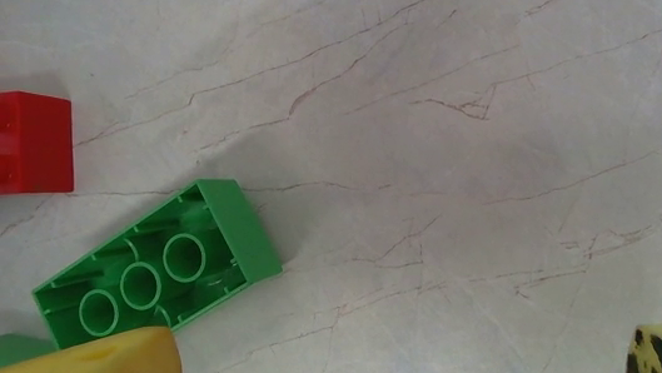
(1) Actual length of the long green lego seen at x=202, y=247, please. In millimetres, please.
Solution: Looks like 66 mm.
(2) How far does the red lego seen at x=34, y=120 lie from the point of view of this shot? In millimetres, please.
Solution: 153 mm or so.
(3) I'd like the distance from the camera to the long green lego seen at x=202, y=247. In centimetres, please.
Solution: The long green lego seen at x=202, y=247 sits about 13.0 cm away.
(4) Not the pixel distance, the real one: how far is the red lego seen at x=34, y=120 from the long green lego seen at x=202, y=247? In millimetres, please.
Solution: Somewhere around 75 mm.
